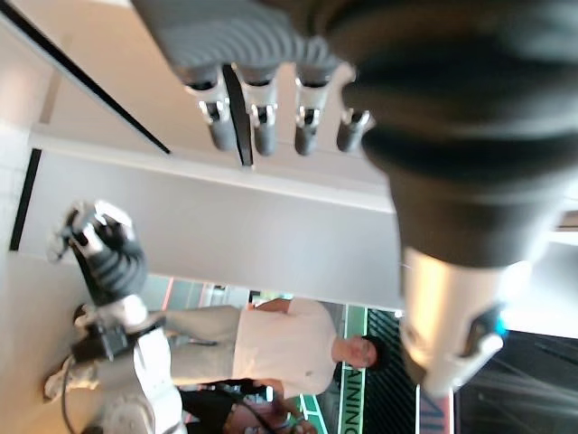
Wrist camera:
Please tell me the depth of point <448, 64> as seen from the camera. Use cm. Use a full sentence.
Point <448, 64> has a depth from the camera of 4.9 centimetres.

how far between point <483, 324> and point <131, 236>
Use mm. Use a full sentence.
Measured point to point, point <483, 324> and point <131, 236> are 321 millimetres apart.

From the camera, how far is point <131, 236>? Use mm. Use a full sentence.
Point <131, 236> sits 307 millimetres from the camera.

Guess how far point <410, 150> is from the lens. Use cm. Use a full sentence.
Along the camera's viewing axis, point <410, 150> is 6.2 centimetres out.

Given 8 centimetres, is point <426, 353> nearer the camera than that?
no

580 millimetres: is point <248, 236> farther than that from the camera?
yes

